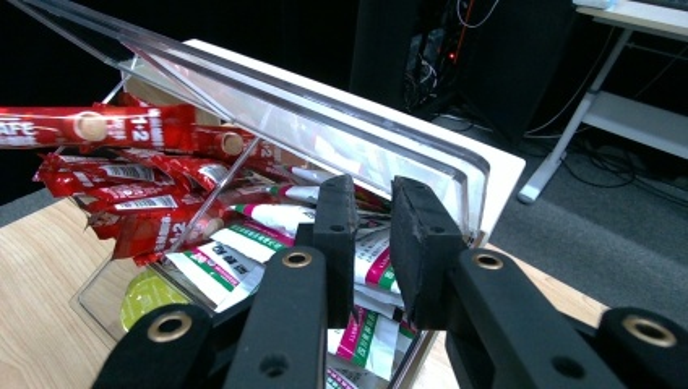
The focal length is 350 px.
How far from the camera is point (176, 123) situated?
0.730ft

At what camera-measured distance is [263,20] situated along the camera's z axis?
142.5 centimetres

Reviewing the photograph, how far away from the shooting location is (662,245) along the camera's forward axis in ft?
4.344

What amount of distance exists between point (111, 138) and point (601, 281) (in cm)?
145.3

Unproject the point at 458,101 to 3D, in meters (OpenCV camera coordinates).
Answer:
(0.664, -0.541, 2.013)

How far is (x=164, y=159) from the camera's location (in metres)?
0.202

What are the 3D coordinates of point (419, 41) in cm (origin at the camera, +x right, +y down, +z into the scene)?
(35.7, -71.5, 162.5)

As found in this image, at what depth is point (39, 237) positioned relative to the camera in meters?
0.443

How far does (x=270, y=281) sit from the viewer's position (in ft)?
0.216

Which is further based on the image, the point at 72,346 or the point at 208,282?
the point at 72,346

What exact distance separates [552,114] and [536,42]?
1.662 feet

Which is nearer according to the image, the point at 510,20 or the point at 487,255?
the point at 487,255

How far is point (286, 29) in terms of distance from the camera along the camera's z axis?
58.43 inches

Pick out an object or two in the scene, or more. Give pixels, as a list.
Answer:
- raised clear lid (325, 122)

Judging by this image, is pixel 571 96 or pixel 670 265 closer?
pixel 670 265

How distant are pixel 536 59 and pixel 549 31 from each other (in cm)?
11.0

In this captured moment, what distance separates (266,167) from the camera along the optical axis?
23.6 cm

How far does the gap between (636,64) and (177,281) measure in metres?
1.892
